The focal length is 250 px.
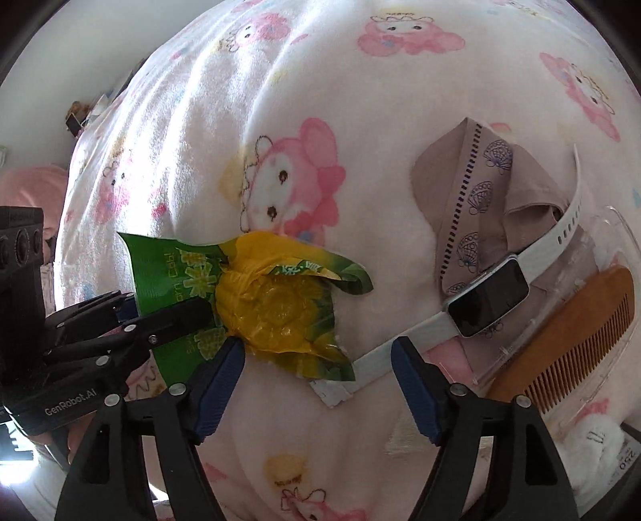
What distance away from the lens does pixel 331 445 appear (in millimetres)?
100

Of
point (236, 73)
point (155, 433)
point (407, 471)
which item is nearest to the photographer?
point (155, 433)

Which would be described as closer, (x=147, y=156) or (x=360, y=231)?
(x=360, y=231)

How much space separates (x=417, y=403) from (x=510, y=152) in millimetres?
120

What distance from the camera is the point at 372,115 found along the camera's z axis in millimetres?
104

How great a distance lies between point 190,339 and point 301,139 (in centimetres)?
11.4

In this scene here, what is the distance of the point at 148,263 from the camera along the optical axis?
0.321ft

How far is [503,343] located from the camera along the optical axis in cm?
8.2

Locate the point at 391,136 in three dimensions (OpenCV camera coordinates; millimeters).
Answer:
(35, -66, 101)

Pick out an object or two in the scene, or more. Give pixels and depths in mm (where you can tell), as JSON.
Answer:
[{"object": "white label", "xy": [625, 457]}, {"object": "corn snack packet", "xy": [277, 309], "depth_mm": 106}, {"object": "clear container", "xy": [617, 237]}]

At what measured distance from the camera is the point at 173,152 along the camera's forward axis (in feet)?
0.47

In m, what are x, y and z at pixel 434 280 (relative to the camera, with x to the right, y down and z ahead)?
(0.049, 0.003, 0.095)

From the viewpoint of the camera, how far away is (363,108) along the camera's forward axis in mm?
106

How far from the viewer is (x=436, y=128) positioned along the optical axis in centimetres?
9.5

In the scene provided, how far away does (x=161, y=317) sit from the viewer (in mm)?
91

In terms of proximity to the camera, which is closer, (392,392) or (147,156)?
(392,392)

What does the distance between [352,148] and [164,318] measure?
116mm

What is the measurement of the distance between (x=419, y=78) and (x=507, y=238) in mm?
98
